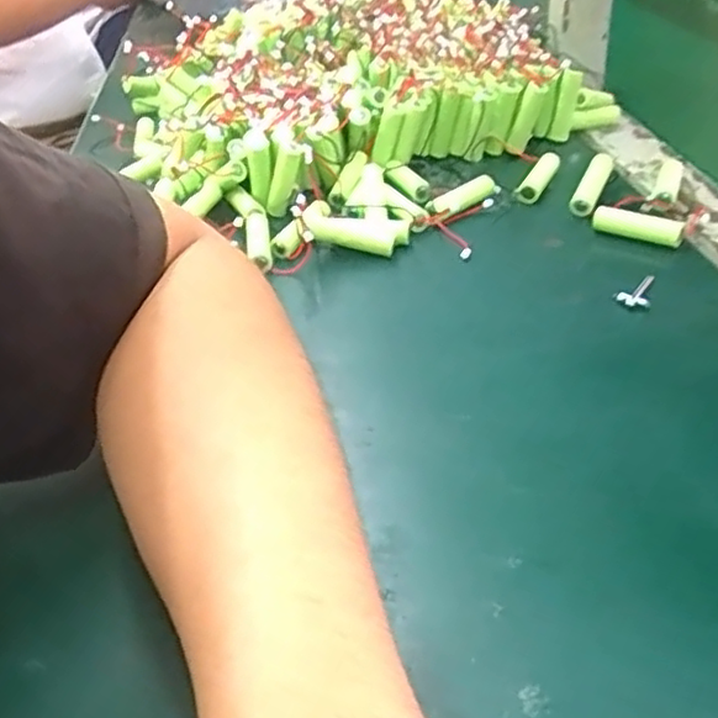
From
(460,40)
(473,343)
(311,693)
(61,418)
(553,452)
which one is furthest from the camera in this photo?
(460,40)

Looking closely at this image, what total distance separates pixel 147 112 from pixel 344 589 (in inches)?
22.03

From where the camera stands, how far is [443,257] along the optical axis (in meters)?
0.45

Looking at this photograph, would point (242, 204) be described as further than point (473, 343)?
Yes

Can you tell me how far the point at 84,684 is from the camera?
0.25 m

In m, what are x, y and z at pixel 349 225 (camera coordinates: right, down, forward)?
(-0.006, -0.082, 0.464)

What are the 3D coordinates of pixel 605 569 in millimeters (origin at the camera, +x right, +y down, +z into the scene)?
(88, 75, 272)

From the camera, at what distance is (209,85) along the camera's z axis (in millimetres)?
597

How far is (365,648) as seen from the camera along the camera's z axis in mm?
201

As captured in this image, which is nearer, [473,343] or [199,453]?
[199,453]

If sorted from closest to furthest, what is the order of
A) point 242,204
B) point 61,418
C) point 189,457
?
point 189,457 < point 61,418 < point 242,204

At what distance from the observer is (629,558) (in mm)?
274

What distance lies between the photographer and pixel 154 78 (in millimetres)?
648

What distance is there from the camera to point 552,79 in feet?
1.75

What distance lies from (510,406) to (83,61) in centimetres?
87.5

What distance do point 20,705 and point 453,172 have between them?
422mm

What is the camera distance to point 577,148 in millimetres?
590

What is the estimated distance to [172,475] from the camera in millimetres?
241

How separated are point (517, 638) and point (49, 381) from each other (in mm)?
184

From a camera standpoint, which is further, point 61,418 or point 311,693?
point 61,418

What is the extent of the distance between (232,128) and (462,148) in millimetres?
171

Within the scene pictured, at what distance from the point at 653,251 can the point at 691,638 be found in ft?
0.86

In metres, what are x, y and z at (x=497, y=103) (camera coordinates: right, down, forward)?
(0.098, -0.181, 0.538)
